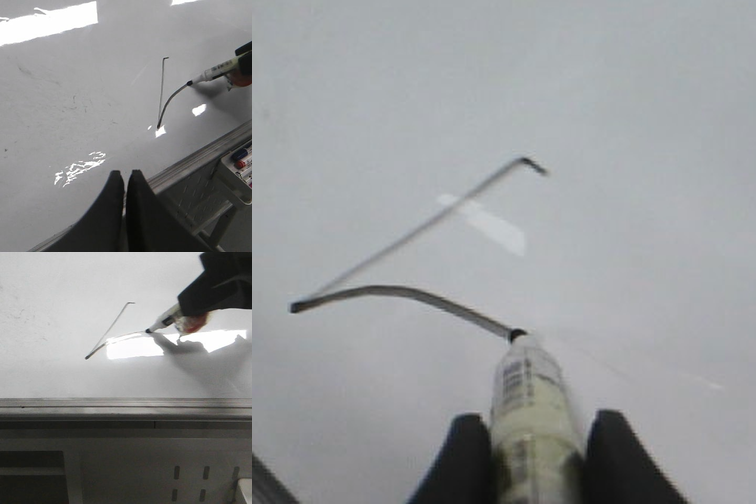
**Question:** Is the camera more than 50 centimeters away from the spot at (253, 69)? Yes or no?
**Answer:** No.

**Question:** If you stretched a string from the pale barrel near (533, 498) straight to the spot at (594, 312), how long would it be? In centimeters, please.
**Answer:** 9.4 centimeters.

**Question:** Which is nearer to the camera, would you say: the pale barrel near (533, 498) or the spot at (637, 291)?
**Answer:** The pale barrel near (533, 498).

**Question:** Where along the depth axis is the spot at (321, 167), counting from the camera? In centimeters, please.
**Answer:** 22.5 centimeters.

**Question:** Which one is closer to the lens, the spot at (594, 312) or the spot at (361, 203), in this image?
**Answer:** The spot at (594, 312).

**Question:** Kindly provide the distance between the spot at (346, 438) and the spot at (406, 94). In centimeters, please.
**Answer:** 10.2 centimeters.

**Question:** Estimate the distance from the camera to the spot at (346, 438). In centimeters, please.
**Answer:** 20.8 centimeters.

**Question:** how far is the spot at (321, 167) from the spot at (361, 203) in real life
In centimeters, please.
**Answer:** 1.9 centimeters.

